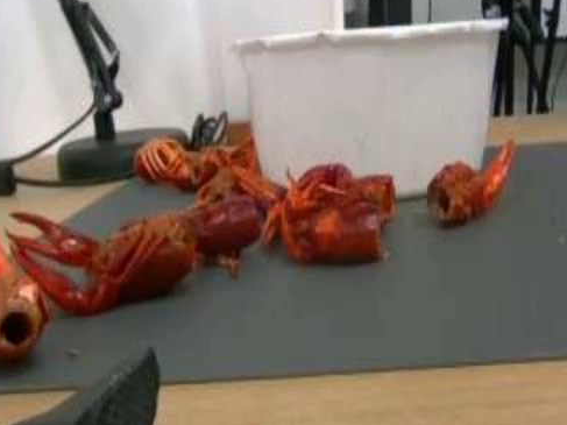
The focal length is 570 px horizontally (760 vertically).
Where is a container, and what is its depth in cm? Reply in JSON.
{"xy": [391, 100], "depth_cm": 38.2}
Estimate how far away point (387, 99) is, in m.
0.381
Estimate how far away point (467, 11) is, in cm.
245.3
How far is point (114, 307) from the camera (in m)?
0.279
